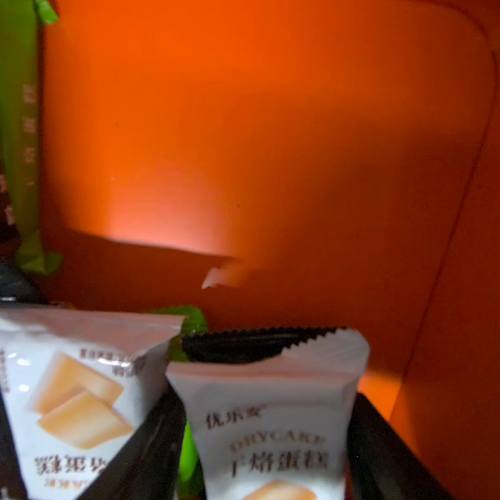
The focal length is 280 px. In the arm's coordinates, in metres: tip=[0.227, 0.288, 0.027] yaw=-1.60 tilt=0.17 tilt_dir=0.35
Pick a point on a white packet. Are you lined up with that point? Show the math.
White packet: pixel (267, 412)
Spot straight below the gripper: (262, 407)
Error right in the picture ≈ 0.002 m
Error up in the picture ≈ 0.018 m
Picture right, in the arm's axes = (cos(yaw), sin(yaw)) = (cos(-1.60), sin(-1.60)) = (-0.029, -1.000)
Picture up, in the arm's axes = (-sin(yaw), cos(yaw)) = (1.000, -0.029)
Move = error right × picture right + error up × picture up = 0.002 × (-0.029, -1.000) + 0.018 × (1.000, -0.029) = (0.018, -0.003) m
Goal = tip + move = (0.227, 0.288) + (0.018, -0.003) = (0.245, 0.285) m
Distance to move = √(0.018² + (-0.003)²) = 0.018 m
Lined up (within 0.02 m)? 0.018 < 0.02, so yes
